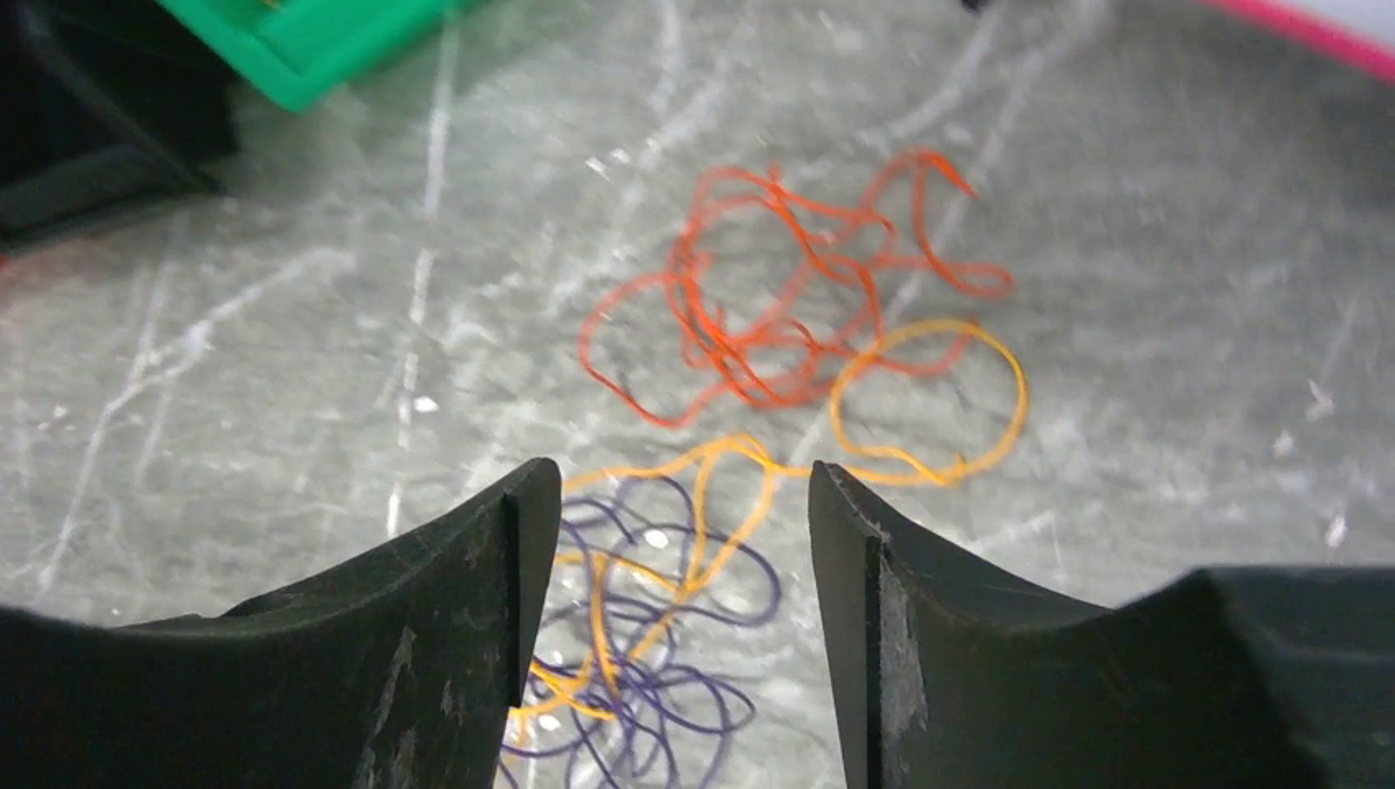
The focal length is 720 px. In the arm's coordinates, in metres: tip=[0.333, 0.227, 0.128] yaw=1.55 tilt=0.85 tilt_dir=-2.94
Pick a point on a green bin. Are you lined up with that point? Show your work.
Green bin: pixel (298, 45)
Going straight down, the gripper lands at: (775, 426)
Gap right in the picture ≈ -0.168 m
Gap up in the picture ≈ 0.139 m
Picture right, in the arm's axes = (cos(yaw), sin(yaw)) = (cos(1.55), sin(1.55)) = (0.021, 1.000)
Picture up, in the arm's axes = (-sin(yaw), cos(yaw)) = (-1.000, 0.021)
Move = gap right * picture right + gap up * picture up = -0.168 * (0.021, 1.000) + 0.139 * (-1.000, 0.021) = (-0.143, -0.165) m
New position = tip + move = (0.333, 0.227) + (-0.143, -0.165) = (0.190, 0.062) m
Distance to move = sqrt((-0.143)^2 + (-0.165)^2) = 0.218 m
Lined up (within 0.02 m)? 0.218 >= 0.02, so no
